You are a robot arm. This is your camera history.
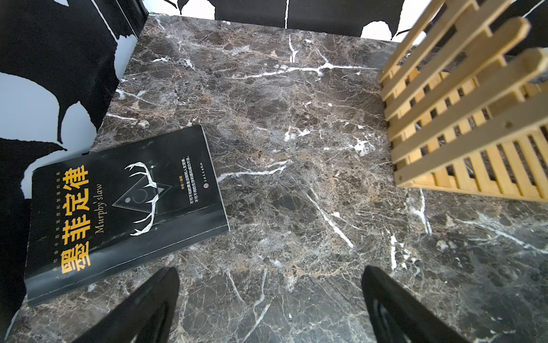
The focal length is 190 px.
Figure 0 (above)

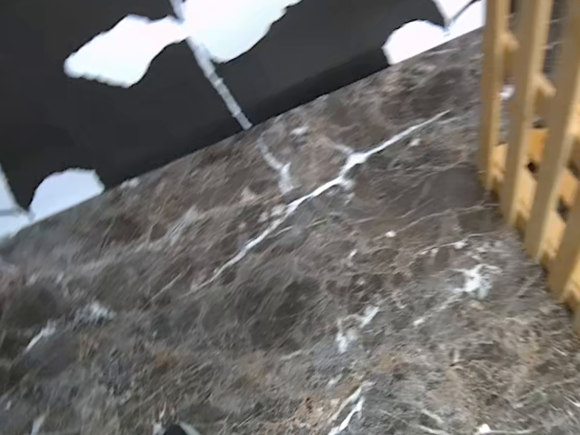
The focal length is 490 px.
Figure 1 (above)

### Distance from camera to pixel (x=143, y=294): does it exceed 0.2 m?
Yes.

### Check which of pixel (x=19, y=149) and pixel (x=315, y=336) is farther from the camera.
Pixel (x=19, y=149).

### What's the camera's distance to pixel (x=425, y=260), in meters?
0.405 m.

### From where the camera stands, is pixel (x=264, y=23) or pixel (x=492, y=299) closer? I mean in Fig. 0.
Pixel (x=492, y=299).

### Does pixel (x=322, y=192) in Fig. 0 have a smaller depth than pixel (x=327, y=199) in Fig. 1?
Yes.

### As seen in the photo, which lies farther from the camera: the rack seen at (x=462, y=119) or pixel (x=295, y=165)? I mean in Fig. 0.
Pixel (x=295, y=165).

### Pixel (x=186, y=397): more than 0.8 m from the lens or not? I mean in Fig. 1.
No.

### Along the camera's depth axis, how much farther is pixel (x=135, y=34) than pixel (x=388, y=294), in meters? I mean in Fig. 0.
0.317 m.

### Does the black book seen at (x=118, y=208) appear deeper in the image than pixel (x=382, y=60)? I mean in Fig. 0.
No.

